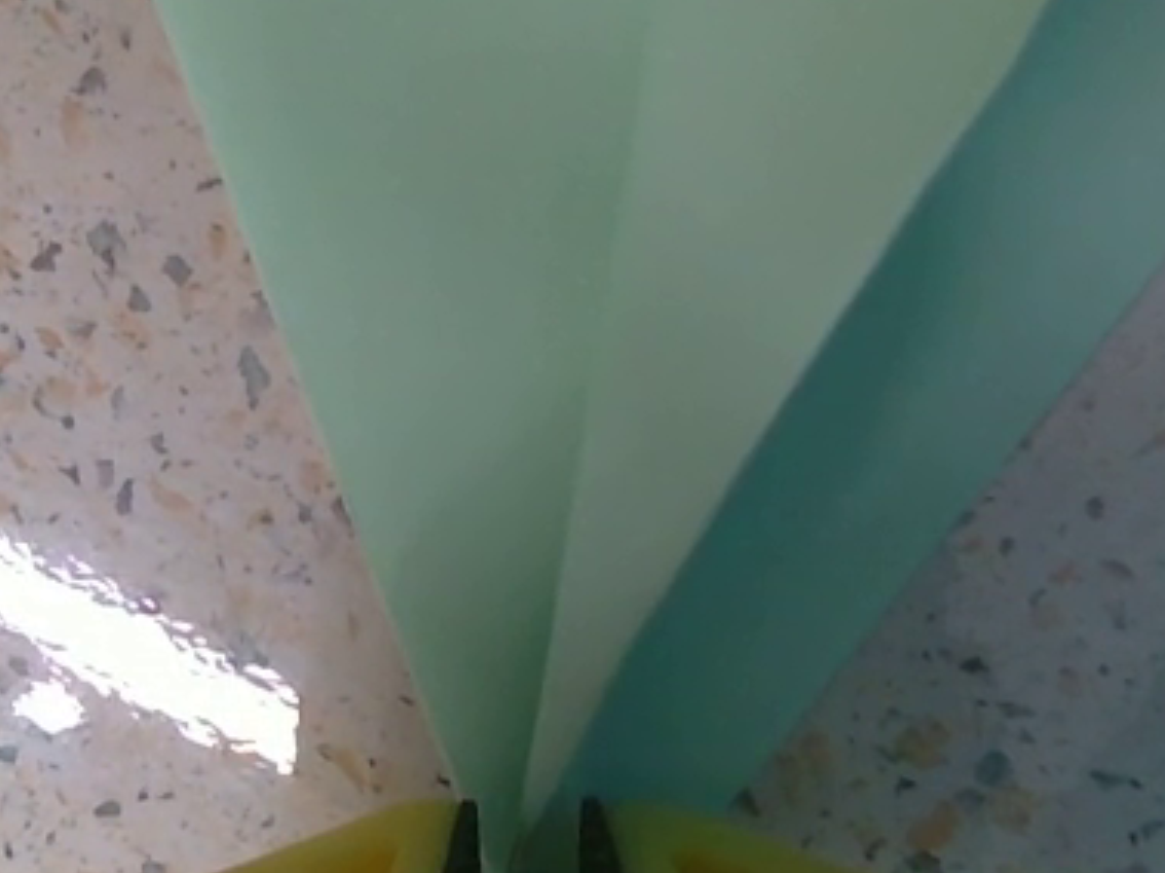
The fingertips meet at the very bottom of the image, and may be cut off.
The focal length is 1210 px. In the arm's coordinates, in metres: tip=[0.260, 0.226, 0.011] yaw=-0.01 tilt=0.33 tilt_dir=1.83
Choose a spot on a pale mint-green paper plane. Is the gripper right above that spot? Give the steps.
Pale mint-green paper plane: pixel (540, 29)
Spot straight below the gripper: (534, 841)
Gap right in the picture ≈ 0.001 m
Gap up in the picture ≈ 0.062 m
Picture right, in the arm's axes = (cos(yaw), sin(yaw)) = (cos(-0.01), sin(-0.01)) = (1.000, -0.010)
Picture up, in the arm's axes = (-sin(yaw), cos(yaw)) = (0.010, 1.000)
Move = gap right · picture right + gap up · picture up = 0.001 · (1.000, -0.010) + 0.062 · (0.010, 1.000) = (0.002, 0.062) m
Target = tip + move = (0.260, 0.226) + (0.002, 0.062) = (0.262, 0.288) m
Length of the move = √(0.002² + 0.062²) = 0.062 m
Lined up (within 0.02 m)? 0.062 ≥ 0.02, so no
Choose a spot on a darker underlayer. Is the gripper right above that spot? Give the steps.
Darker underlayer: pixel (1064, 183)
Spot straight below the gripper: (534, 841)
Gap right in the picture ≈ 0.037 m
Gap up in the picture ≈ 0.051 m
Picture right, in the arm's axes = (cos(yaw), sin(yaw)) = (cos(-0.01), sin(-0.01)) = (1.000, -0.010)
Picture up, in the arm's axes = (-sin(yaw), cos(yaw)) = (0.010, 1.000)
Move = gap right · picture right + gap up · picture up = 0.037 · (1.000, -0.010) + 0.051 · (0.010, 1.000) = (0.038, 0.051) m
Target = tip + move = (0.260, 0.226) + (0.038, 0.051) = (0.298, 0.277) m
Length of the move = √(0.038² + 0.051²) = 0.064 m
Lined up (within 0.02 m)? 0.064 ≥ 0.02, so no
